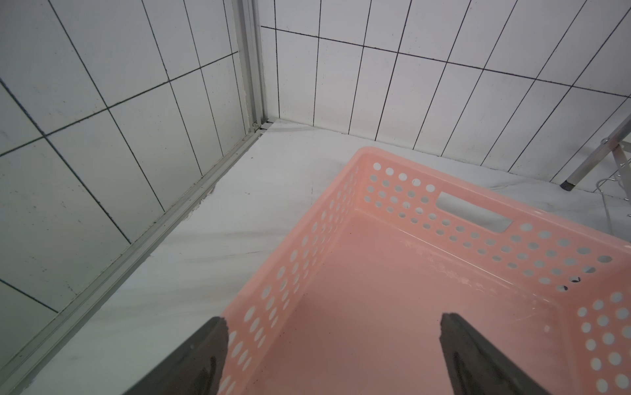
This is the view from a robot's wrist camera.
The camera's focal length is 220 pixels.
Q: How much distance separates the camera from point x=66, y=359? Answer in cm.
A: around 16.0 cm
Q: Which is the more faraway one, point x=212, y=188 or point x=355, y=192?
A: point x=212, y=188
Q: Distance from point x=66, y=359 to point x=553, y=57? Answer in cm.
A: around 60.8 cm
Q: What distance separates point x=398, y=107 from the camera? Answer in cm.
A: around 40.0 cm
Q: How much greater is the camera distance to point x=291, y=124 than to point x=111, y=312? Answer in cm.
A: around 25.7 cm
Q: How far is point x=553, y=57 from me, looking through this camera? Answer in cm.
A: around 31.0 cm
Q: In the actual world, point x=291, y=124 is how far from point x=355, y=192? Answer in cm.
A: around 24.3 cm
